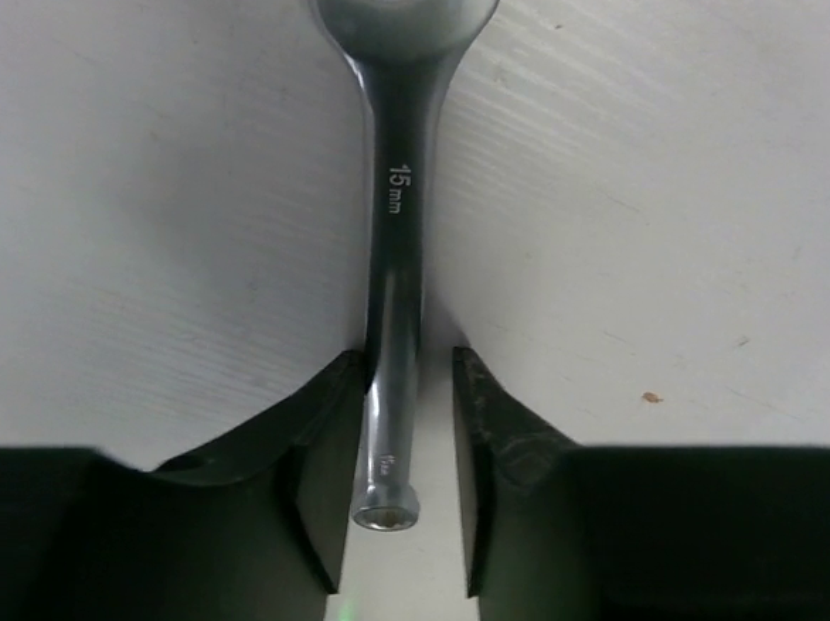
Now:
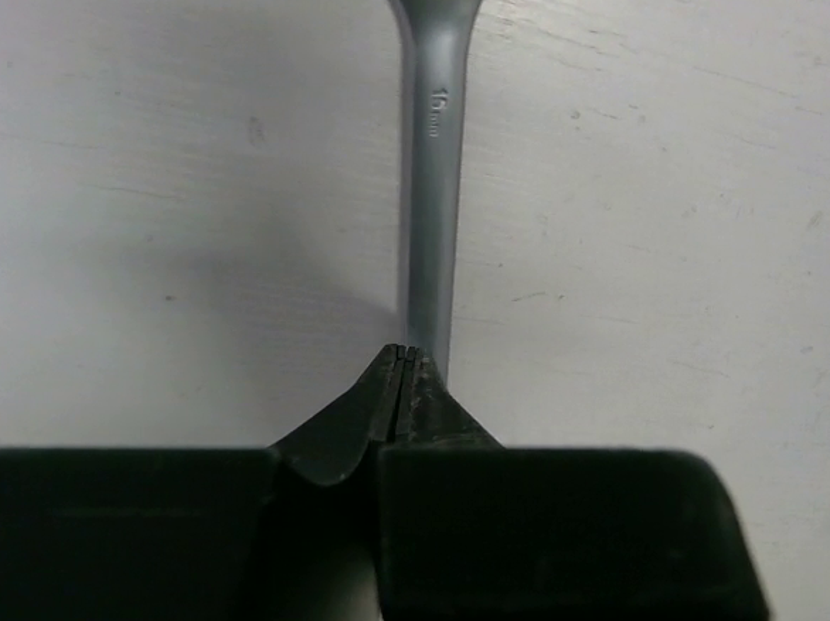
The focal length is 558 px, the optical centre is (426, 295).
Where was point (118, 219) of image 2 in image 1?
out of view
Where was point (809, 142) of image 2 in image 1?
out of view
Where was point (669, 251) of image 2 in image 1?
out of view
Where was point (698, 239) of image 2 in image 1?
out of view
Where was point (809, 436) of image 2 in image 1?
out of view
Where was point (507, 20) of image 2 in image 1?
out of view
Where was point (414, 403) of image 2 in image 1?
on the gripper
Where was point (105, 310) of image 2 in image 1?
out of view
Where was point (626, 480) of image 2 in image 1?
on the gripper
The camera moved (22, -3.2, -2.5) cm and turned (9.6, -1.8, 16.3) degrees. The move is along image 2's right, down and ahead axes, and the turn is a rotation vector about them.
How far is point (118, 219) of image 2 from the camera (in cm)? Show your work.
Match in image 1: out of view, so can't triangulate
Depth ≈ 13.6 cm
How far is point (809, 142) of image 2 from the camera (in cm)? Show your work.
Match in image 1: out of view, so can't triangulate
Depth ≈ 15.6 cm
